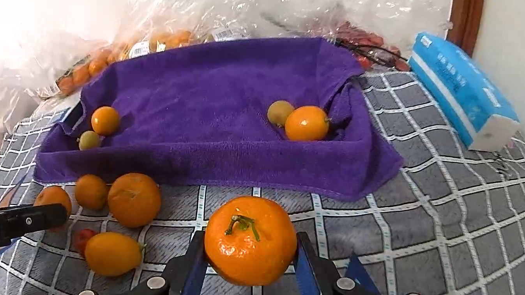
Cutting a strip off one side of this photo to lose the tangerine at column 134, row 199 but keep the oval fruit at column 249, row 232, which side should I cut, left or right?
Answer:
Left
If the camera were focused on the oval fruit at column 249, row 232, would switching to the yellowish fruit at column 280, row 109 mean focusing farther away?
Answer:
Yes
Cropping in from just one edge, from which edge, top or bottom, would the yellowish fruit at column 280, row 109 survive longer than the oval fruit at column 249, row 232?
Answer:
Bottom
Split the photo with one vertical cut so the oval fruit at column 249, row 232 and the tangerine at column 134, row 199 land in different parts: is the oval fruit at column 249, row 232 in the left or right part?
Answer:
Right
